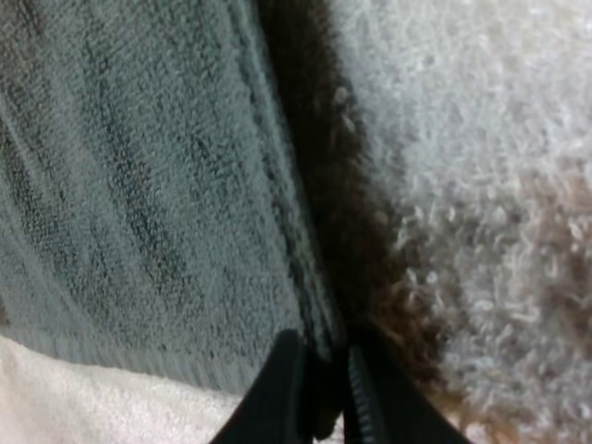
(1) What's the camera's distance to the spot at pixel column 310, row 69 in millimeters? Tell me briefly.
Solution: Approximately 109 mm.
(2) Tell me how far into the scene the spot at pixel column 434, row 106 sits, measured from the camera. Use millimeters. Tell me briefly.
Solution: Estimated at 95 mm.
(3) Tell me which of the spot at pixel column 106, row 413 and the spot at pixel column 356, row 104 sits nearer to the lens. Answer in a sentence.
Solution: The closer one is the spot at pixel column 356, row 104.
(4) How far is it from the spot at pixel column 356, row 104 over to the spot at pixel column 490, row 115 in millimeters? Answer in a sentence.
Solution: That's roughly 25 mm.
